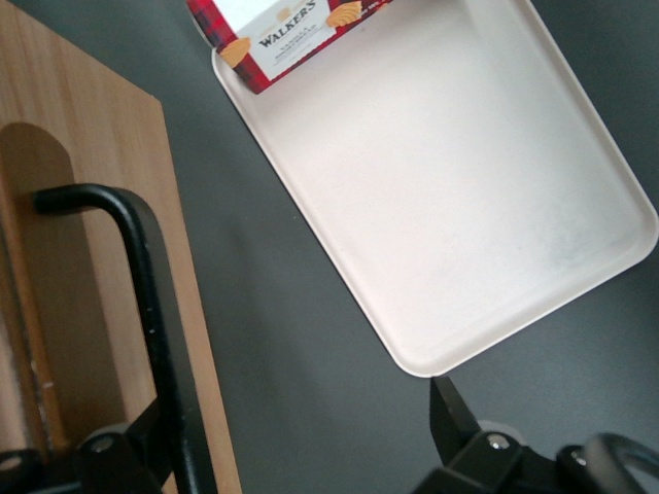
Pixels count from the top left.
In its own frame, the gripper should go toward the handle seen at (145, 310) by 0.045 metres to the left and 0.040 metres up.
By my estimate, the handle seen at (145, 310) is 0.116 metres from the camera.
